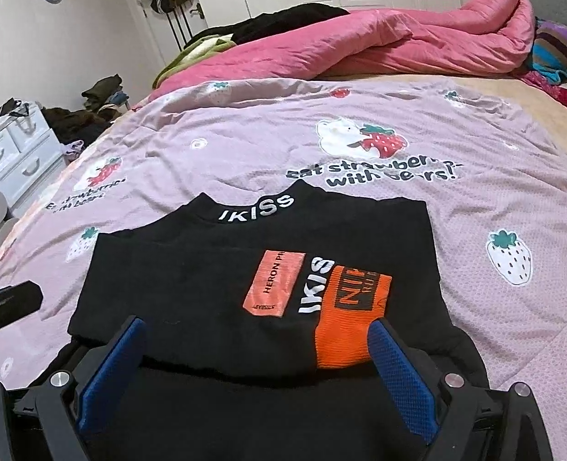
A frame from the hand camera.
What is the depth value of the pink duvet at (374, 43) (cm)? Format: JSON

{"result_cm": 71.5}

Report the depth value at pixel (115, 172). (in cm) Format: JSON

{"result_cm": 52.8}

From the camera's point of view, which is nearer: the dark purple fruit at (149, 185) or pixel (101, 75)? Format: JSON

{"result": null}

